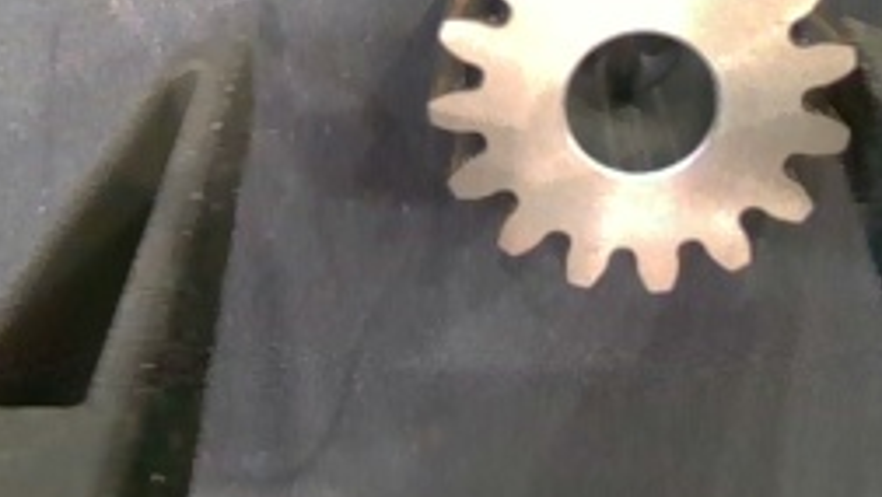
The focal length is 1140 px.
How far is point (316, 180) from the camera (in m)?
0.144
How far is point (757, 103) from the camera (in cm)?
10.9
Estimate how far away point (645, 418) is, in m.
0.152
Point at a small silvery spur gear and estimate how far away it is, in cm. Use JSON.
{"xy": [610, 85], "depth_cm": 12.4}
